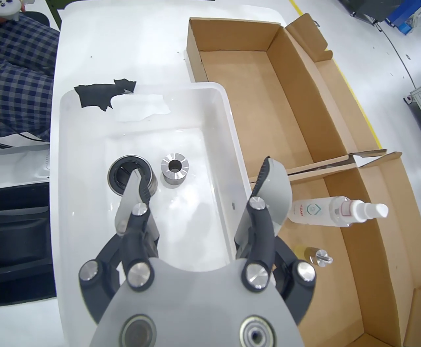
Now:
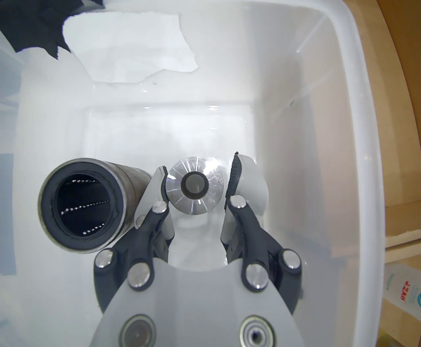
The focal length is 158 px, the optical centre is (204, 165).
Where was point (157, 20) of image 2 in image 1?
[153, 96]
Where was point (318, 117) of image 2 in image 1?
[222, 127]
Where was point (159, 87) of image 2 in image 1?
[150, 121]
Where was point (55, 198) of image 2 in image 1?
[112, 172]
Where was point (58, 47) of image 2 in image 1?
[107, 106]
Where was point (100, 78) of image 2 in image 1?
[120, 119]
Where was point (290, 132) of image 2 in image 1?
[217, 136]
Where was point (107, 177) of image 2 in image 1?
[137, 160]
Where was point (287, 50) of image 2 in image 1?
[208, 102]
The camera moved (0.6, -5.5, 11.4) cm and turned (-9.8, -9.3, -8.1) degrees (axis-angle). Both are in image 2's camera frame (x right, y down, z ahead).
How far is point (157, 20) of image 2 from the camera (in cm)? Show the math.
In image 1: (153, 96)
Lens distortion: too large to triangulate
Depth ≈ 7.5 cm
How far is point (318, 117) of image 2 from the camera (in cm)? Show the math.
In image 1: (222, 127)
Lens distortion: too large to triangulate
Depth ≈ 8.1 cm
